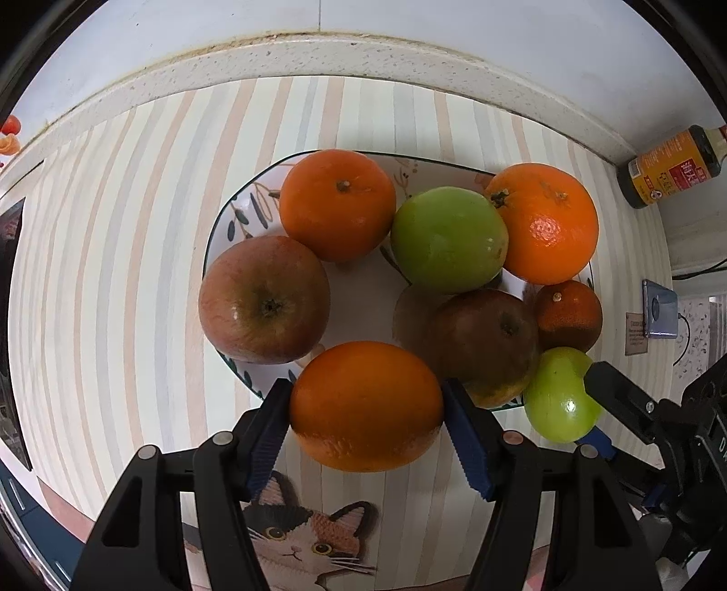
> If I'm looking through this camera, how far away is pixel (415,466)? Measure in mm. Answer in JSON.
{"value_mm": 175}
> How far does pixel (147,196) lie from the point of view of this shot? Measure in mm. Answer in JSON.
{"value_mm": 163}
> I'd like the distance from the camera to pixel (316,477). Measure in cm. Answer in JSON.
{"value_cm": 16.6}
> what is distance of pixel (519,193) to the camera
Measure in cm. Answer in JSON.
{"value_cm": 12.2}
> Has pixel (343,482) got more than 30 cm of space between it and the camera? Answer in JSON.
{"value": false}
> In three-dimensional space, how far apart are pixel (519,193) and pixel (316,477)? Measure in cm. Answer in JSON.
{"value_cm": 21.6}
